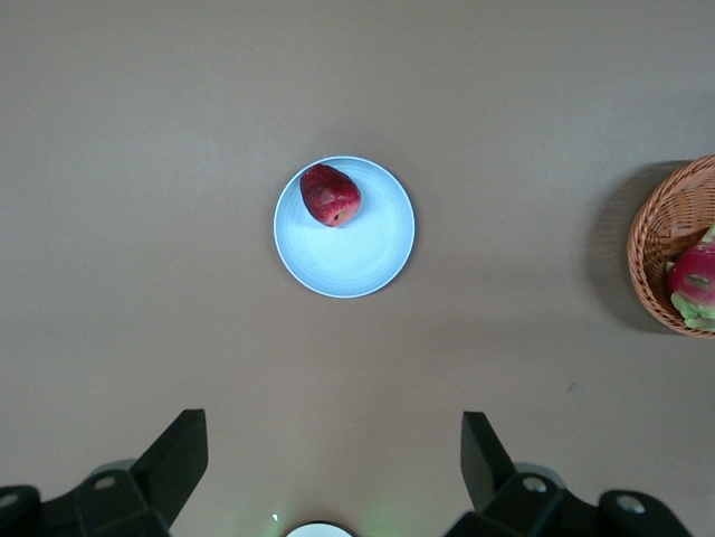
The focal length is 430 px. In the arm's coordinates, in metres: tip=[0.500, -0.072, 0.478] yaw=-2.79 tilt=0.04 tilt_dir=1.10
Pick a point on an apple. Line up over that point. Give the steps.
Apple: at (331, 196)
Going straight down, the gripper lands at: (364, 278)
Error right in the image ≈ -0.037 m
Error up in the image ≈ 0.114 m
Image right, in the arm's axes = (cos(yaw), sin(yaw)) = (cos(-2.79), sin(-2.79)) = (-0.939, -0.344)
Image up, in the arm's axes = (-sin(yaw), cos(yaw)) = (0.344, -0.939)
Move = error right × image right + error up × image up = -0.037 × (-0.939, -0.344) + 0.114 × (0.344, -0.939) = (0.074, -0.094) m
Goal = tip + move = (0.500, -0.072) + (0.074, -0.094) = (0.574, -0.166) m
Length of the move = √(0.074² + (-0.094)²) = 0.120 m
Already lined up (within 0.02 m)? 0.120 ≥ 0.02, so no
